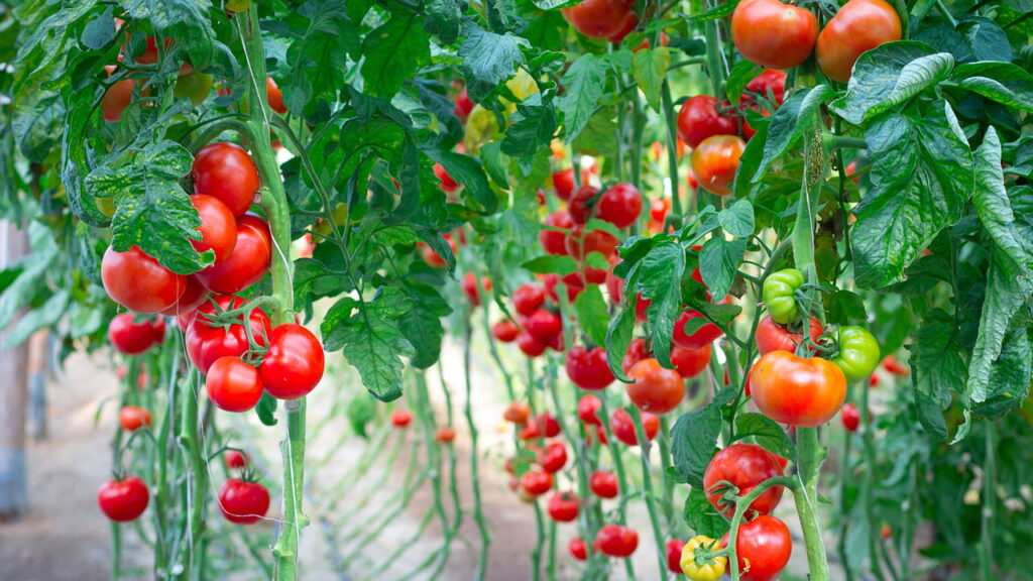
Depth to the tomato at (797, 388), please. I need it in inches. 38.6
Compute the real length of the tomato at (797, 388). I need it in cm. 7.4
